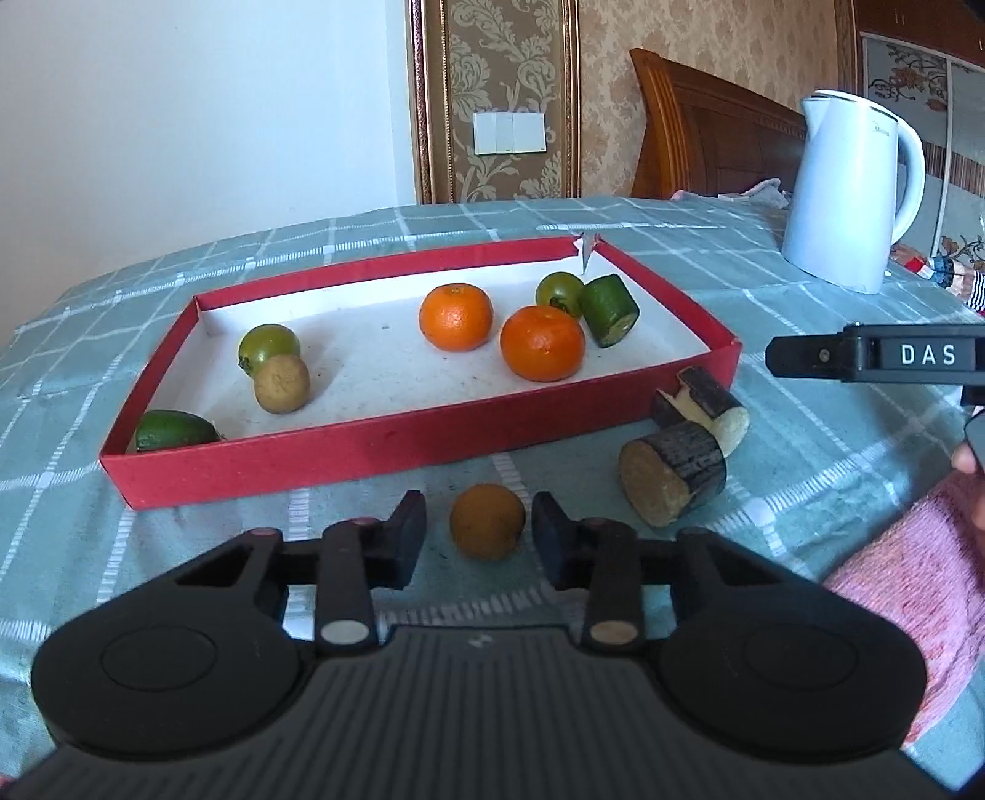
Prompt: In the picture, would the green vegetable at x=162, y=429 be moved right or left to get to the red-rimmed white tray at x=350, y=429?
Response: Right.

Prompt: To place the partly hidden orange fruit at x=456, y=312 at the green fruit at x=268, y=340, which direction across the image would it travel, left or right?
Response: Left.

Prompt: depth check: moving the green vegetable to the partly hidden orange fruit at x=456, y=312, does it go closer to the camera or farther from it?
Response: Farther.

Prompt: The red-rimmed white tray at x=350, y=429 is fixed. To meet it, should the partly hidden orange fruit at x=456, y=312 go farther from the camera or closer to the camera? Reply with one of those two words.
Response: Closer.

Prompt: At a 8 centimeters opening, is the partly hidden orange fruit at x=456, y=312 narrow enough for the gripper fingers? Yes or no?
Response: Yes.

